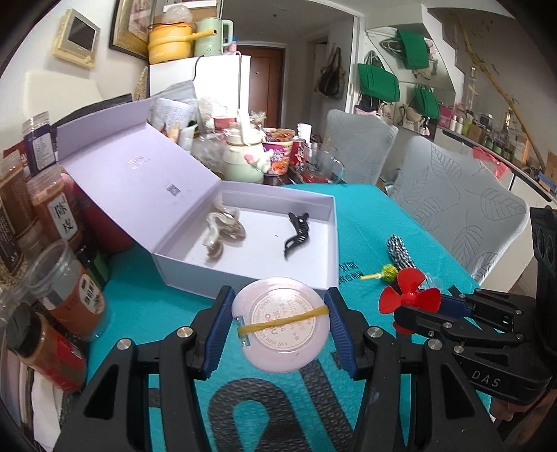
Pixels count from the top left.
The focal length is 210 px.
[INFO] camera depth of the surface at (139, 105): 28.7 cm
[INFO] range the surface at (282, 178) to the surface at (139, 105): 41.9 cm
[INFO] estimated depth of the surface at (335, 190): 49.7 cm
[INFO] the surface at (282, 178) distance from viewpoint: 59.1 cm
